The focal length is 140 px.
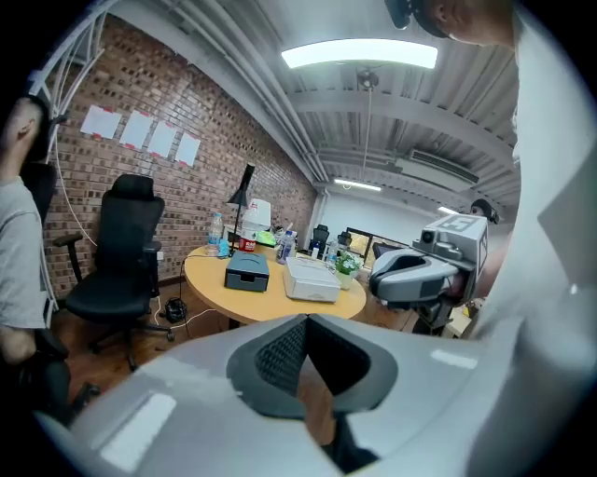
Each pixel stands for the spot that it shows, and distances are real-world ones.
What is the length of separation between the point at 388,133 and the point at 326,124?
100.6cm

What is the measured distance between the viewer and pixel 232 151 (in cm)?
142.0

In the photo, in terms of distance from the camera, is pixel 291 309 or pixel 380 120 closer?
pixel 291 309

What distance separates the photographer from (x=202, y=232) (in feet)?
4.73

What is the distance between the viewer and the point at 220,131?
1181mm

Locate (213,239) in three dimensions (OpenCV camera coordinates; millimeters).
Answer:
(-424, -5, 619)

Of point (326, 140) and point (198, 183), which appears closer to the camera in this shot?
point (198, 183)

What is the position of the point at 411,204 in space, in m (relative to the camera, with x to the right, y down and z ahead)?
(2.967, -0.975, 3.135)

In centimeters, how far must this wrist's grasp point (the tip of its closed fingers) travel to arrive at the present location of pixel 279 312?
31.0

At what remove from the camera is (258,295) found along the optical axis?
429 mm

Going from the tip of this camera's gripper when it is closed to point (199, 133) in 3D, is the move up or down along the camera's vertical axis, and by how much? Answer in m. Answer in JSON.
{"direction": "up", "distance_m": 1.098}

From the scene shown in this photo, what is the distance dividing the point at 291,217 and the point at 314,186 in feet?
4.45

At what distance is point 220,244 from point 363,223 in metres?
4.05

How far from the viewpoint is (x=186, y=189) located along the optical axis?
3.652 feet

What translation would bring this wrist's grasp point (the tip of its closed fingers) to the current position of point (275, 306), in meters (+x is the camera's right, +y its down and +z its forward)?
(-0.082, 0.144, 0.283)

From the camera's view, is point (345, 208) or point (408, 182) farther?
point (345, 208)

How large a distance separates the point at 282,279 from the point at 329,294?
23.5 cm

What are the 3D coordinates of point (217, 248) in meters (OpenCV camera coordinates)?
(-0.412, 0.037, 0.641)

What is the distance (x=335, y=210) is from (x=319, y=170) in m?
1.47

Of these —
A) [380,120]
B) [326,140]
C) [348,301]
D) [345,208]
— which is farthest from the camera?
[345,208]

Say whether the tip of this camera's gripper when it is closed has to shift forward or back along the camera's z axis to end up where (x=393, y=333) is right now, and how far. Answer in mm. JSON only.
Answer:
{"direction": "back", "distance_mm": 43}

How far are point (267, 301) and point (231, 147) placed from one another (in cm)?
177.2

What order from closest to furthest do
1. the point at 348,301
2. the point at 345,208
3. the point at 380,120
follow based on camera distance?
the point at 348,301
the point at 380,120
the point at 345,208

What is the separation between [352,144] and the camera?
7.213 ft

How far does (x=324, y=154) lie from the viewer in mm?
2446

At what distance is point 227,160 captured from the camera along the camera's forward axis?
4.624 feet

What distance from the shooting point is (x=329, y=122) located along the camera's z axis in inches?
72.92
